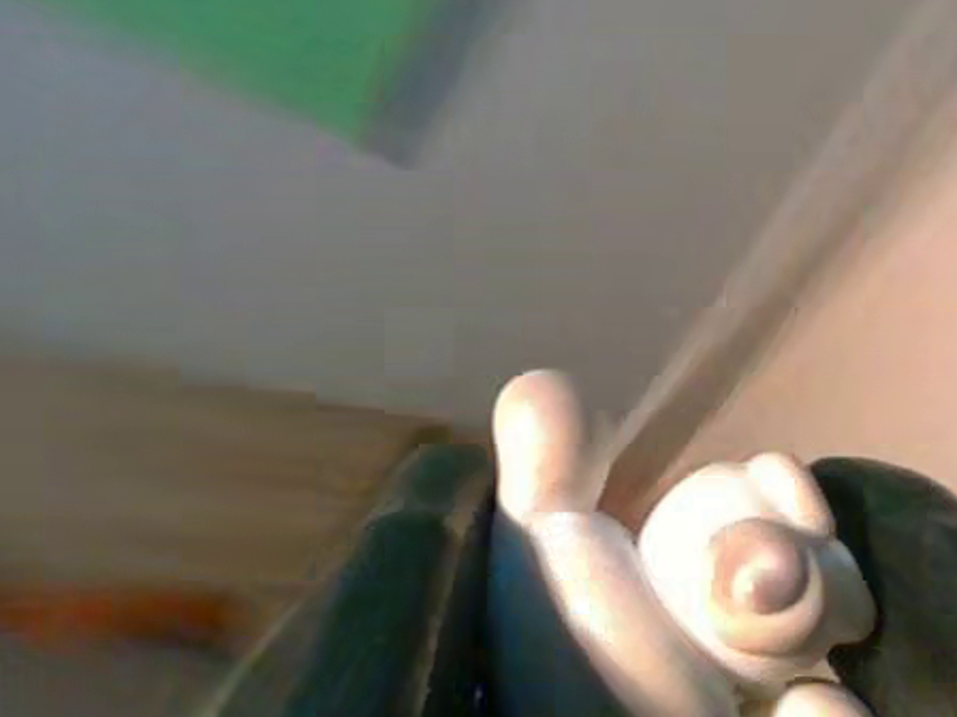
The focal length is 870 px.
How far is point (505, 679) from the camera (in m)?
0.073
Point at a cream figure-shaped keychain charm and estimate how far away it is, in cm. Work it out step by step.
Position in the image: (667, 707)
Opposite edges: (490, 610), (872, 610)
Span in pixels = 872 − 490 = 382 px
Physical span ≈ 3.4 cm
Distance from the camera = focal length × physical span / span in pixels = 870 × 3.4 / 382 = 7.7 cm
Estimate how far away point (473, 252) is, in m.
0.789
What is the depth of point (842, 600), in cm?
7.5
